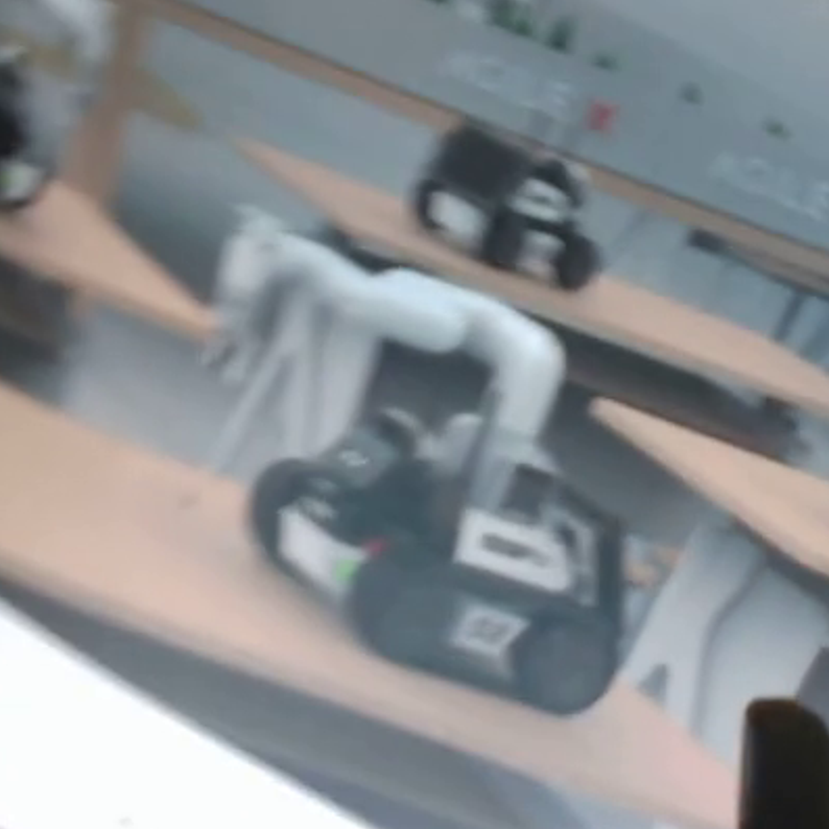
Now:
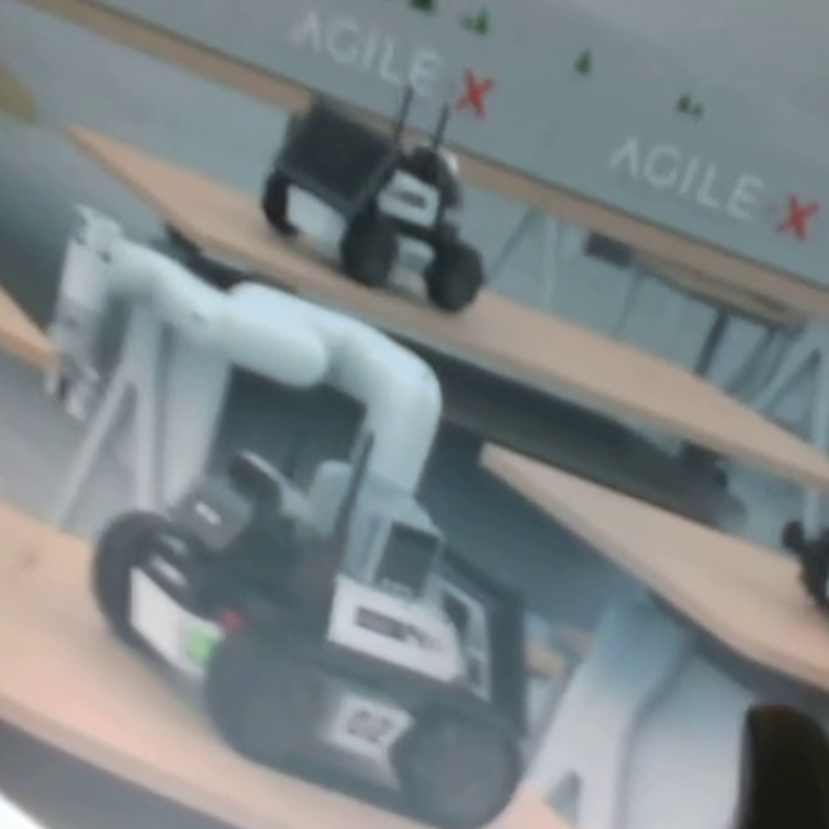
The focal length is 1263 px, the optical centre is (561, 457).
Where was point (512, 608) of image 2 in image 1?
[615, 532]
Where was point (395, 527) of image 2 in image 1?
[518, 467]
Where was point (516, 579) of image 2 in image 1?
[629, 506]
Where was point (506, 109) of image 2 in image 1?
[627, 130]
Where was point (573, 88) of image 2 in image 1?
[682, 114]
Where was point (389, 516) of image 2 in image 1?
[513, 458]
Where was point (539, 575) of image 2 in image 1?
[648, 502]
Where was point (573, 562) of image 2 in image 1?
[676, 492]
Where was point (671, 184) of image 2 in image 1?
[761, 191]
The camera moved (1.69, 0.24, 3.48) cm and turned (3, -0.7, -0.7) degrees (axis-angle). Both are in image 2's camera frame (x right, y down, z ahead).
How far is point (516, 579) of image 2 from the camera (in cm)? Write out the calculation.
In image 1: (629, 506)
Lens distortion: small
Corrected for the turn = (629, 506) rotated by (-3, 0.7, 0.7) degrees = (644, 573)
Parallax in x = 644 - 516 = 128 px
Pixels from centre = 644 - 561 = 83 px
Depth = (focal length * move right - pixels from centre * move ahead) / parallax = (1263 * 1.69 - 83 * 3.48) / 128 = (2134.47 - 288.84) / 128 = 1845.63 / 128 = 14.4 cm
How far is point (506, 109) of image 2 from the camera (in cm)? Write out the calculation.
In image 1: (627, 130)
Lens distortion: small
Corrected for the turn = (627, 130) rotated by (-3, 0.7, 0.7) degrees = (645, 200)
Parallax in x = 645 - 506 = 139 px
Pixels from centre = 645 - 561 = 84 px
Depth = (focal length * move right - pixels from centre * move ahead) / parallax = (1263 * 1.69 - 84 * 3.48) / 139 = (2134.47 - 292.32) / 139 = 1842.15 / 139 = 13.3 cm
